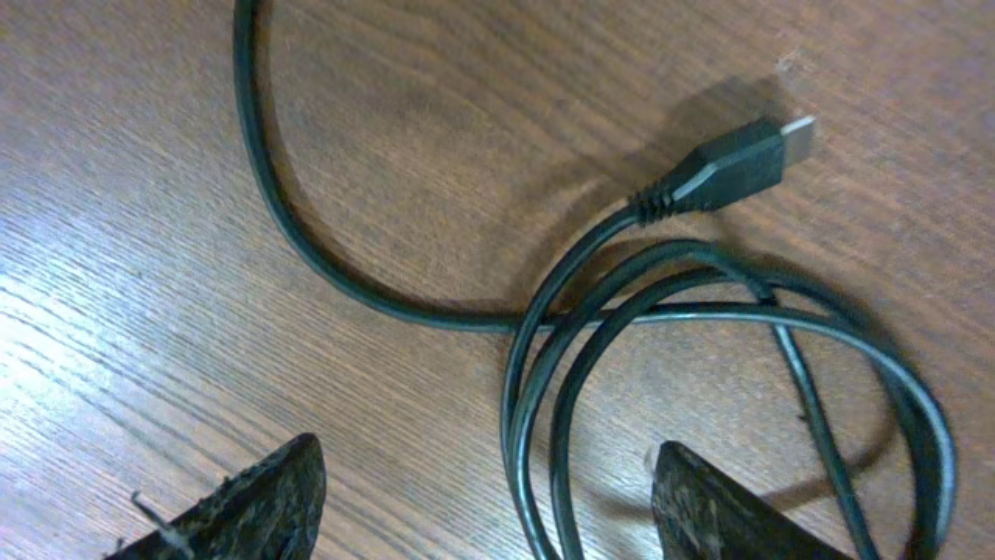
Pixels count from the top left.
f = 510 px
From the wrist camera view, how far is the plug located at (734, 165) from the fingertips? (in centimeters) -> about 10.4 centimeters
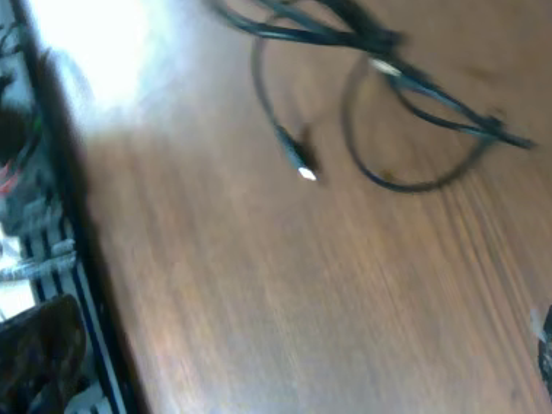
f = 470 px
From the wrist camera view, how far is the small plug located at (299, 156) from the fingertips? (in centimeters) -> about 34.5 centimeters
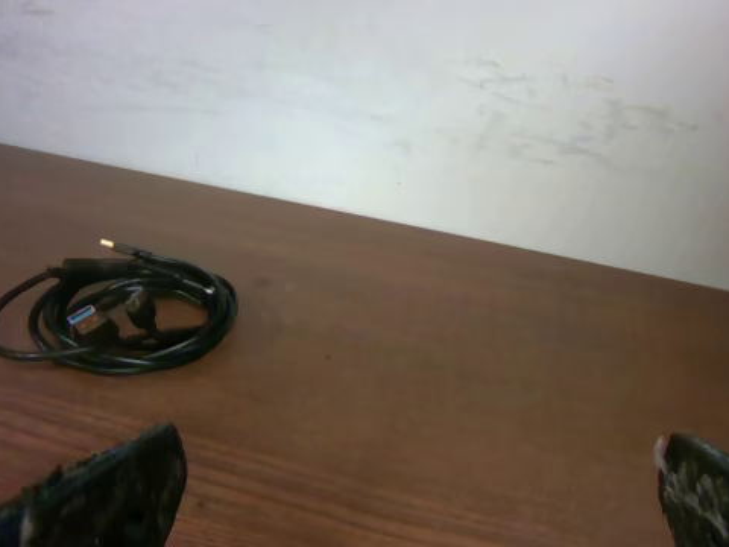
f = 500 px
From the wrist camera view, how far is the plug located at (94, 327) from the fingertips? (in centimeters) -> about 34.3 centimeters
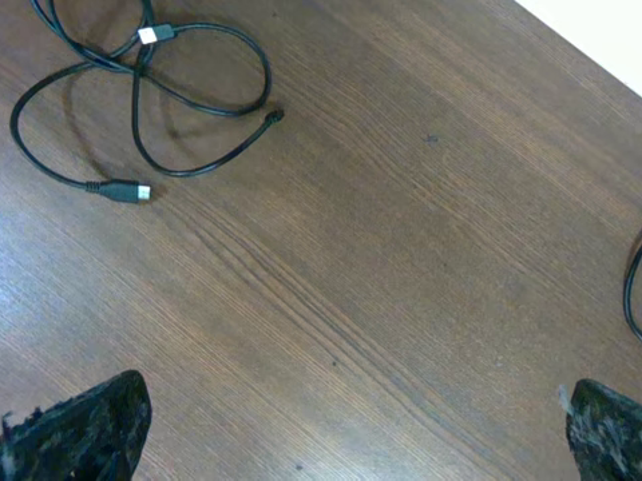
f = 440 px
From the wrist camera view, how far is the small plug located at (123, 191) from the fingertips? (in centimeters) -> about 39.1 centimeters
